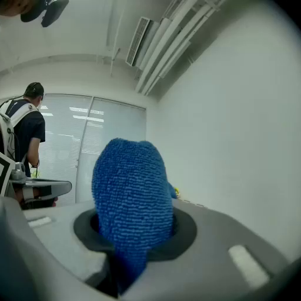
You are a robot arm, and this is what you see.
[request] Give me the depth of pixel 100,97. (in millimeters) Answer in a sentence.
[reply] From the lens, pixel 100,97 is about 1362 mm away.
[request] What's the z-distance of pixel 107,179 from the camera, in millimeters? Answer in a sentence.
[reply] The distance between the lens and pixel 107,179 is 57 mm.
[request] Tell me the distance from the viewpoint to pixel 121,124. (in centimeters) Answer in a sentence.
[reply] Pixel 121,124 is at a depth of 149.5 cm.
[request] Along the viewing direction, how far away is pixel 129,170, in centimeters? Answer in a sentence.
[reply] The depth of pixel 129,170 is 6.1 cm.
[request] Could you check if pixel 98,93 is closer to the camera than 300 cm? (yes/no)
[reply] Yes.
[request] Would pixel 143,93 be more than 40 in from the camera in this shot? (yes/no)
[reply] Yes.
